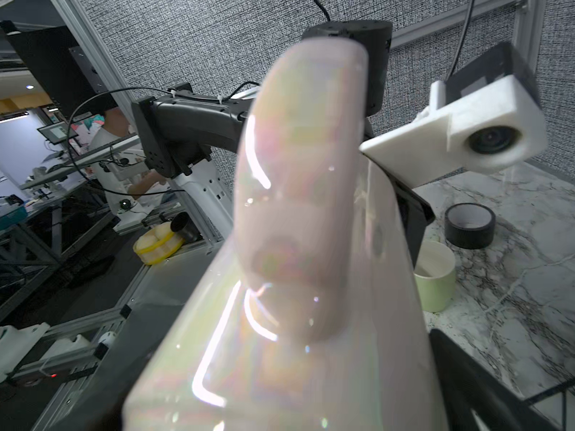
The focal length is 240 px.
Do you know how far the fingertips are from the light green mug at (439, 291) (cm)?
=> Approx. 39.3 cm
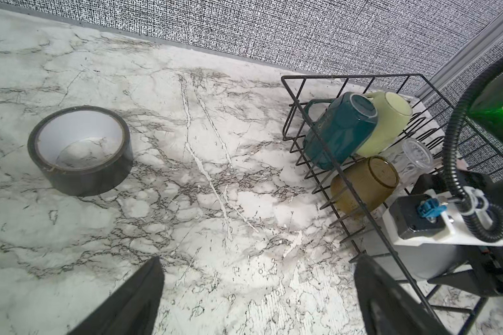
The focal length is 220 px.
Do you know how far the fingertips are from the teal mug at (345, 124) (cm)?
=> Approx. 27.5 cm
